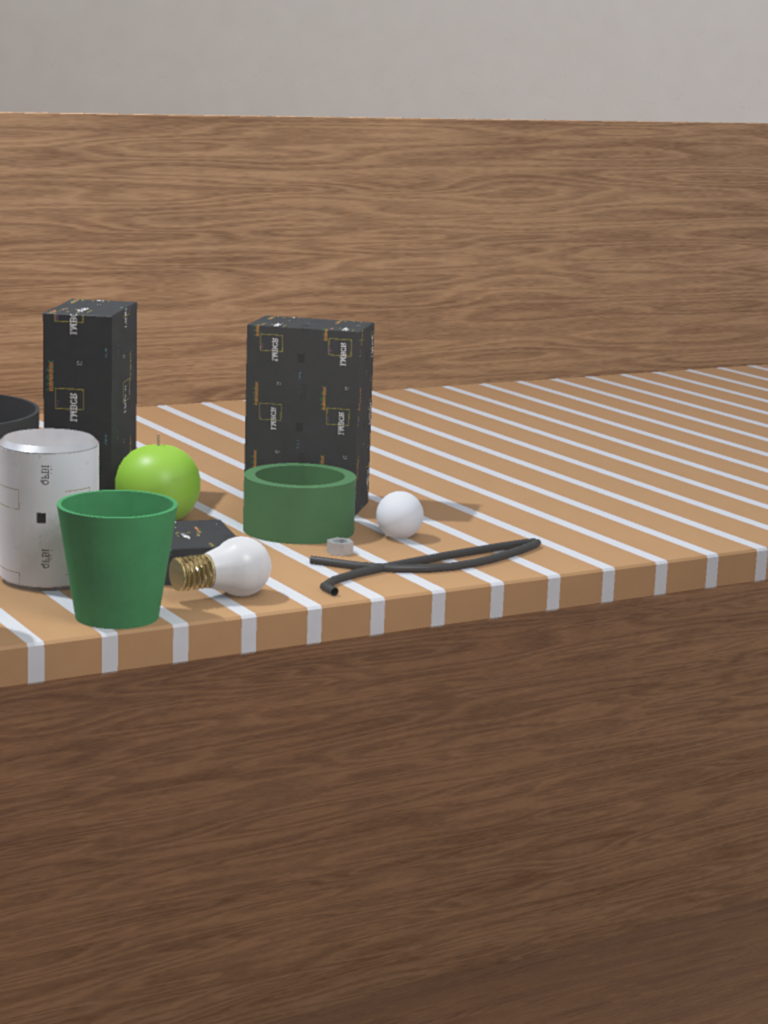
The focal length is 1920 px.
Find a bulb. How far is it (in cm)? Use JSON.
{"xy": [224, 568], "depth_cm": 141.1}
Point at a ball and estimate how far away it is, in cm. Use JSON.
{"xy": [399, 515], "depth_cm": 159.9}
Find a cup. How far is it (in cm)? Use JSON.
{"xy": [117, 555], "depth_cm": 132.5}
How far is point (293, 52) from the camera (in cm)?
413.7
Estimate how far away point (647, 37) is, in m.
3.664
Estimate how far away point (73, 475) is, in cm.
141.5
